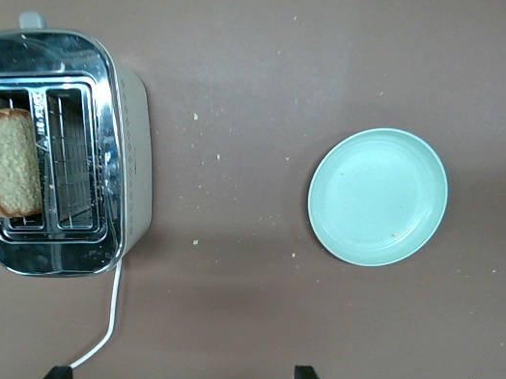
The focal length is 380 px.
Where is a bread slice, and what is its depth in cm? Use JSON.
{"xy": [3, 142], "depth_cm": 34.7}
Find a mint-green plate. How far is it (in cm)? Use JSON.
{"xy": [378, 190], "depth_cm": 54.3}
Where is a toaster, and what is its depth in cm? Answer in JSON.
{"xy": [84, 100], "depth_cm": 35.7}
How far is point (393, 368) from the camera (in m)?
0.613
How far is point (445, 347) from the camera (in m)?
0.602
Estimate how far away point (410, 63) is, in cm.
51.0
